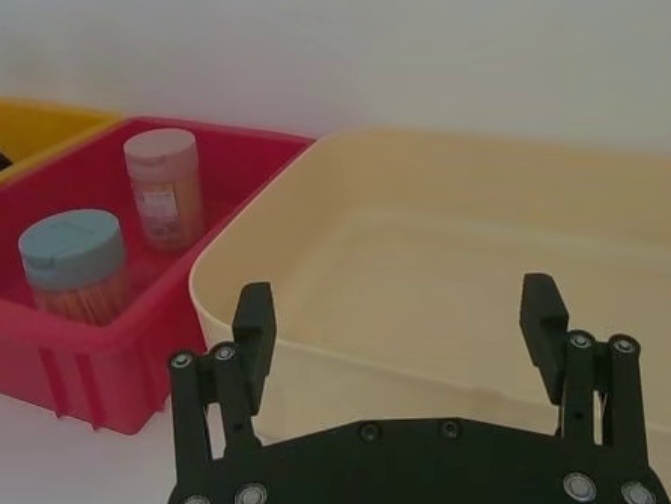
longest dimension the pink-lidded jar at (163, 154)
8.9 centimetres.

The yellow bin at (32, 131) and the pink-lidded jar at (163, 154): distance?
20.9 centimetres.

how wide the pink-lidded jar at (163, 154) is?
4.4 centimetres.

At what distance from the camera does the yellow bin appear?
53.1 centimetres.

